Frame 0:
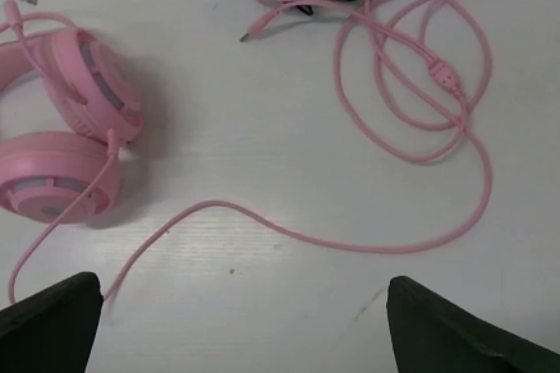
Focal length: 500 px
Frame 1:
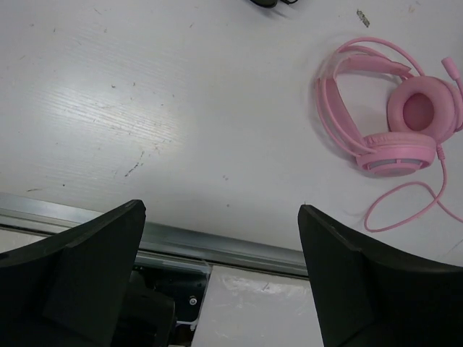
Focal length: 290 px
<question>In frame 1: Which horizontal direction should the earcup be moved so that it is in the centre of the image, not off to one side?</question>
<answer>left</answer>
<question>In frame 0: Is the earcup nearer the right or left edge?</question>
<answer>left</answer>
